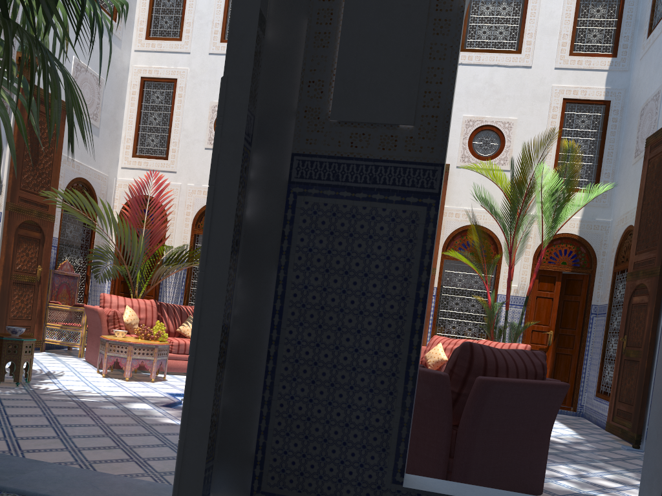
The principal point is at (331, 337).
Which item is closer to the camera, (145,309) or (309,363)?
(309,363)

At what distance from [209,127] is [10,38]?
4.77 meters

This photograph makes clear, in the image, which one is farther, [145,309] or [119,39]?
[119,39]

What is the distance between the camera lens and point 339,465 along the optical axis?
1741 millimetres

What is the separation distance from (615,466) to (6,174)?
18.1ft

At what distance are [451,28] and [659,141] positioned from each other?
12.0 feet

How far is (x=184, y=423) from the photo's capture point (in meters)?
1.52

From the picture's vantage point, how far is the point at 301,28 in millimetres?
1764

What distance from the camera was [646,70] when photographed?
5.40 metres

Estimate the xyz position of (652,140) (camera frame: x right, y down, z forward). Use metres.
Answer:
(2.62, -1.60, 4.61)

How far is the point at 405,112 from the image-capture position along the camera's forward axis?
5.54 ft

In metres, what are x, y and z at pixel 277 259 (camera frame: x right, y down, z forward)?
(-0.17, -0.24, 1.79)

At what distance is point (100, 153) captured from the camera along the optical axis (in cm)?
652

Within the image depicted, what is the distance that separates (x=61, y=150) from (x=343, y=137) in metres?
4.98

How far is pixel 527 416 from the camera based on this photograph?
95.8 inches

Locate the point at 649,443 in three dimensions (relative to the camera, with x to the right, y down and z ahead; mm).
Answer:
(877, 292, 1560)

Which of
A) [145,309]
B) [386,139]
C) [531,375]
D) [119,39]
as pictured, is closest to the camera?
[386,139]

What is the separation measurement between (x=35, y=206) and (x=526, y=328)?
4.89m

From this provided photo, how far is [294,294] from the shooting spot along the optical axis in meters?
1.76

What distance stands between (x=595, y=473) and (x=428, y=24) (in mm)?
2669

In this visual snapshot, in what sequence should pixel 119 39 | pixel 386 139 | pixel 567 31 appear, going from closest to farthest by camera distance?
pixel 386 139 → pixel 567 31 → pixel 119 39

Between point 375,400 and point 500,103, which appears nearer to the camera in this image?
point 375,400

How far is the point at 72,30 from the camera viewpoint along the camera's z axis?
5807 mm
